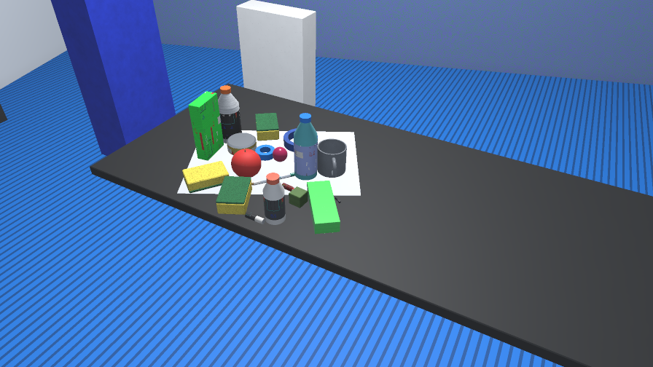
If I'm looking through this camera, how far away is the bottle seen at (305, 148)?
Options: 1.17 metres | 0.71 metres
1.17 metres
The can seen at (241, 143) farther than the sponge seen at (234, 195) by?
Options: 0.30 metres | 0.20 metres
0.20 metres
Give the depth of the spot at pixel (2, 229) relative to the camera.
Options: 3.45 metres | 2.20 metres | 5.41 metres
2.20 metres
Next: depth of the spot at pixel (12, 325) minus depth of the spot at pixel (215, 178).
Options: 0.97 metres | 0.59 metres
0.59 metres
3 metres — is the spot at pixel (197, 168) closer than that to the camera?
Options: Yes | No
Yes
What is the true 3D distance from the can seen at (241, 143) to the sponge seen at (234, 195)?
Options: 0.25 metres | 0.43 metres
0.25 metres
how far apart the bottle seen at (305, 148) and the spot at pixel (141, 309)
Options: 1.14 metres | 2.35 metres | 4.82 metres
1.14 metres
